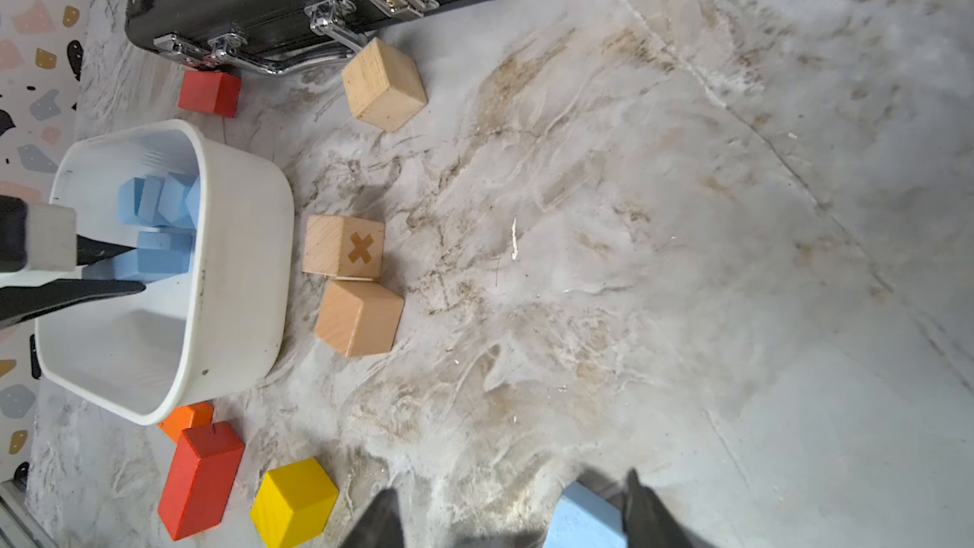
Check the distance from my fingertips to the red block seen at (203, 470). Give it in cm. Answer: About 30.4 cm
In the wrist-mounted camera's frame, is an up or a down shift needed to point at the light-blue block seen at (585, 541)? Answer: Down
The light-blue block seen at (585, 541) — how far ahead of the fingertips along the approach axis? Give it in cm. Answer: About 5.4 cm
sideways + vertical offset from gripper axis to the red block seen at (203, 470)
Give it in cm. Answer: Left by 20.1 cm; down by 17.3 cm
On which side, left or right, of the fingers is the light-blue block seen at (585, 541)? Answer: Right
